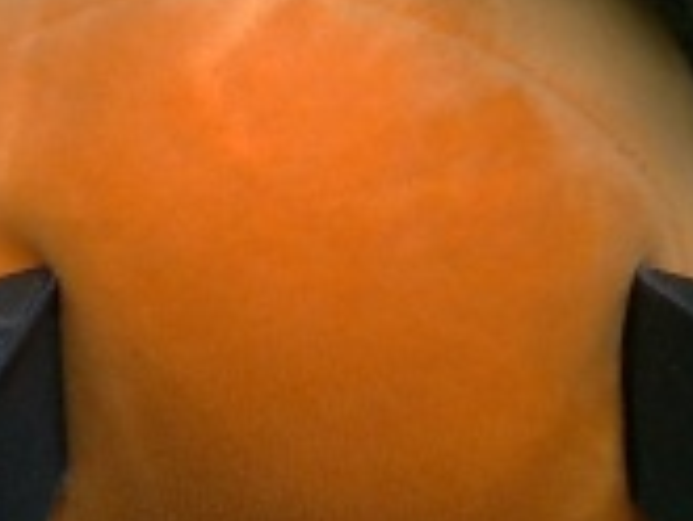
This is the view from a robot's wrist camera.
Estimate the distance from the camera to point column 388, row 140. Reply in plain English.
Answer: Seen from the camera, point column 388, row 140 lies at a depth of 8.6 centimeters.
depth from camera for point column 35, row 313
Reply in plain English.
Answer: In this image, the depth of point column 35, row 313 is roughly 8.2 centimeters.
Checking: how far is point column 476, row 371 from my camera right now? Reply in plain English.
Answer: The image puts point column 476, row 371 at a depth of 8.7 centimeters.
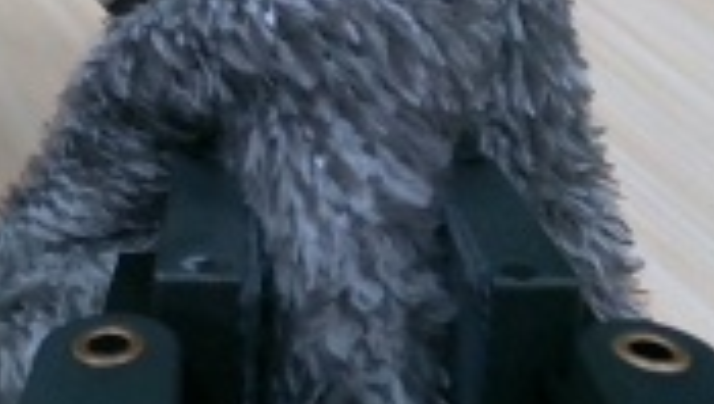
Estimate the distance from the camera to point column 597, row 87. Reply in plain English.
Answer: Seen from the camera, point column 597, row 87 lies at a depth of 34.3 centimeters.
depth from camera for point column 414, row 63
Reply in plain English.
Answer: In this image, the depth of point column 414, row 63 is roughly 8.5 centimeters.
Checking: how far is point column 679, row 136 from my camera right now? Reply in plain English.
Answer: The image puts point column 679, row 136 at a depth of 33.1 centimeters.
